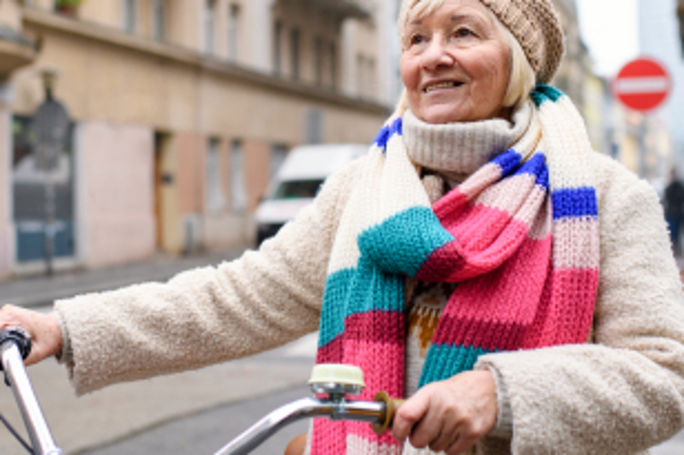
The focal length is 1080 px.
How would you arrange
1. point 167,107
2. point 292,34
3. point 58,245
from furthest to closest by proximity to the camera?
point 292,34, point 167,107, point 58,245

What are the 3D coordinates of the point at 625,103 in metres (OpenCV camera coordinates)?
(3.17, -1.40, 12.09)

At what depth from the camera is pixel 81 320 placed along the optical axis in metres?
2.06

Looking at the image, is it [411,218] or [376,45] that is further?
[376,45]

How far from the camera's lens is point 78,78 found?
850 inches

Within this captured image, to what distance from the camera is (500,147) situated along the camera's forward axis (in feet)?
6.27

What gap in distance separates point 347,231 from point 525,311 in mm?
403

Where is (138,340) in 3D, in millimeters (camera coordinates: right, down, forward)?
(-394, 219, 2097)

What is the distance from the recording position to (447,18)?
198 centimetres

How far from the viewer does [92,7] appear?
22.0 metres

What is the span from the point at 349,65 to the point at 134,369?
38642 millimetres

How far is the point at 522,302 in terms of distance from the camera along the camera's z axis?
1736 mm

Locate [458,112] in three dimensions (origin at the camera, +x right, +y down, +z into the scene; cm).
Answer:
(21, -21, 196)

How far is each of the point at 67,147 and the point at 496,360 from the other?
21.0 meters

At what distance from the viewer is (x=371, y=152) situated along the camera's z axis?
2098 millimetres

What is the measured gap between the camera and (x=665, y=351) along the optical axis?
171 cm

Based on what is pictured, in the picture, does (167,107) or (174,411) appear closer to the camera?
(174,411)

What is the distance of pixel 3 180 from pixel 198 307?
17928 mm

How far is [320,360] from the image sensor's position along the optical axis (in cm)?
199

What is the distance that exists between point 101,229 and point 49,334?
20861mm

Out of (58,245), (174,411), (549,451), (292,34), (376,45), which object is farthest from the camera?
(376,45)

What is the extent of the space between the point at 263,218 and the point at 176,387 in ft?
36.9

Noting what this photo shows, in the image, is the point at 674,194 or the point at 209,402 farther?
the point at 674,194
